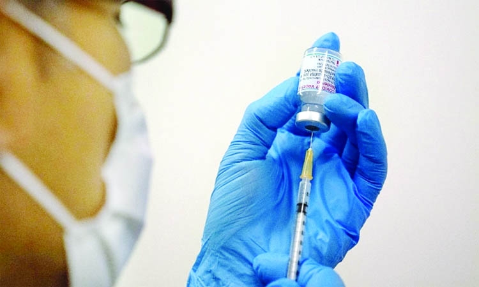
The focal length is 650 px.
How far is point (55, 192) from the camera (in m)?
0.270
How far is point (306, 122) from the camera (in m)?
0.370
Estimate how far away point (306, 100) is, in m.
0.372
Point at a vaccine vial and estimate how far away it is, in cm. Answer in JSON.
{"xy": [316, 87], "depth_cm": 36.8}
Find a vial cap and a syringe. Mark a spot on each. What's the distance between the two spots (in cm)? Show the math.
Vial cap: at (312, 121), depth ≈ 36.8 cm
Syringe: at (301, 214), depth ≈ 37.7 cm
Offset across the image ≈ 5.4 cm
Depth offset = 37.7 - 36.8 = 0.9 cm
Total distance = √(offset across the image² + depth offset²) = √(5.4² + 0.9²) = 5.5 cm
